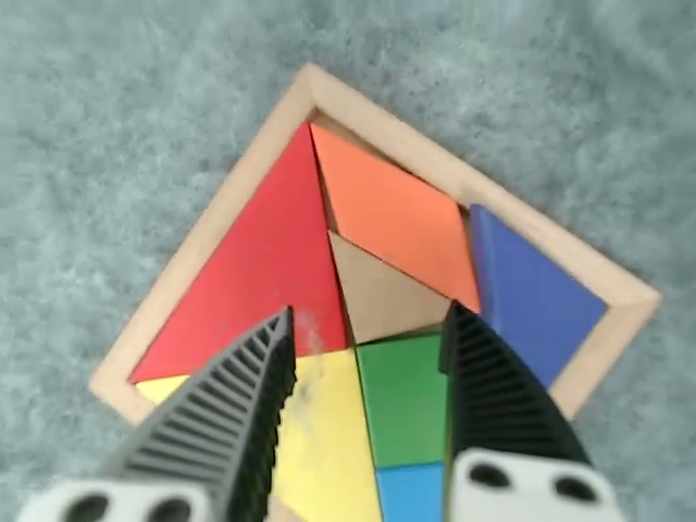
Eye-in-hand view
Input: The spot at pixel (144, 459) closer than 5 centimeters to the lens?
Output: nope
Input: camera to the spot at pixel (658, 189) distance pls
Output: 14.2 centimeters
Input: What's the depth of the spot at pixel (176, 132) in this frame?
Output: 16.0 centimeters
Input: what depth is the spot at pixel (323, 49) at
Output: 15.5 centimeters
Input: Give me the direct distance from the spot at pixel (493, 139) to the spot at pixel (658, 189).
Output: 4.9 centimeters
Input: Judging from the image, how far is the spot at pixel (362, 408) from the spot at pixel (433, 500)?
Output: 3.2 centimeters
